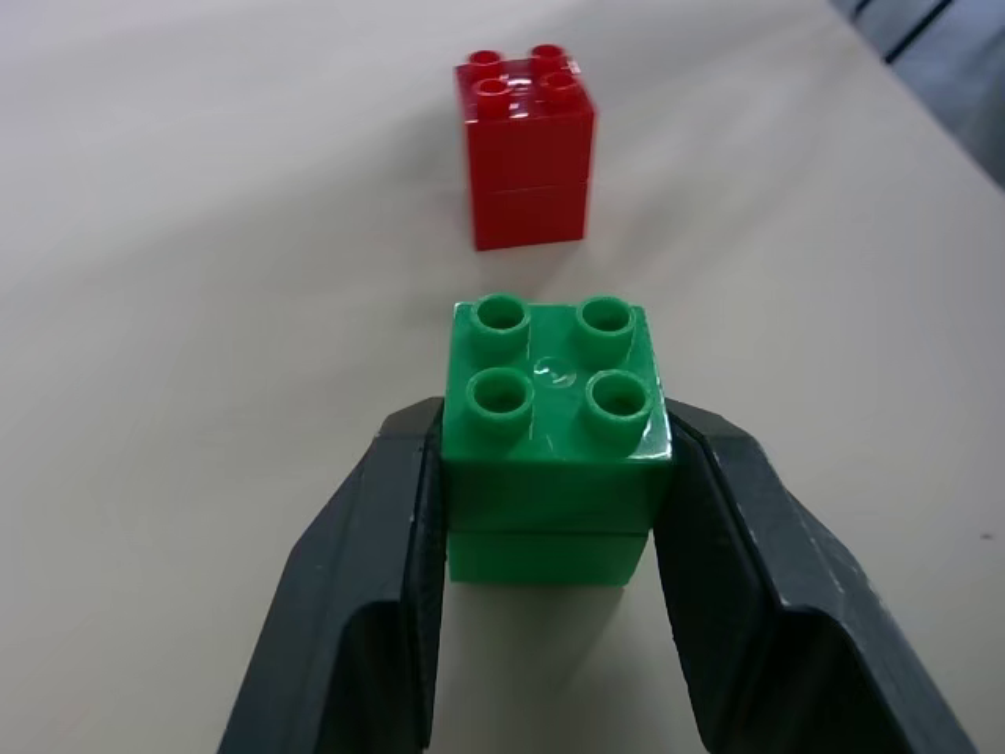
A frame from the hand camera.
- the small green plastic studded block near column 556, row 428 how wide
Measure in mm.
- 30 millimetres
